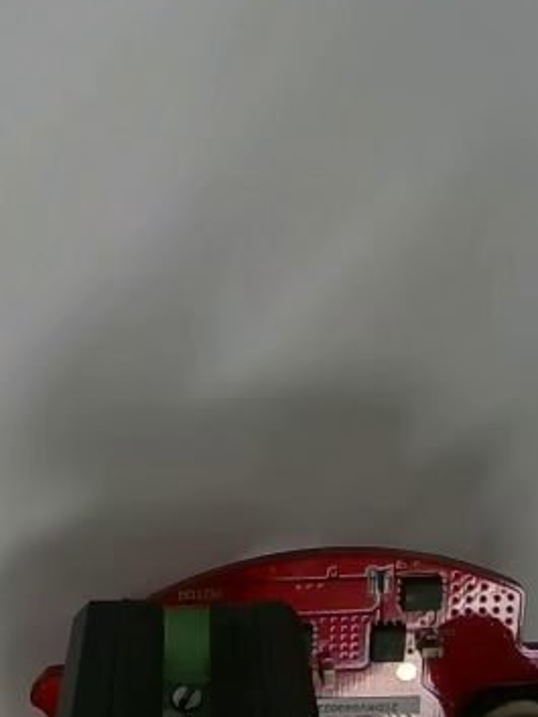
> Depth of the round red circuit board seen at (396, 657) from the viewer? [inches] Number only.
4.9
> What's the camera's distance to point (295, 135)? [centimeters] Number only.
11.5
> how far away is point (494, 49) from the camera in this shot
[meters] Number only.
0.119
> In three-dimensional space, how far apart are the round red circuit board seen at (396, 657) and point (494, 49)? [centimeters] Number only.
9.1
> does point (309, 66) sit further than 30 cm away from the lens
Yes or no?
No.
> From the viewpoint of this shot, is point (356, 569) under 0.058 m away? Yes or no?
No.
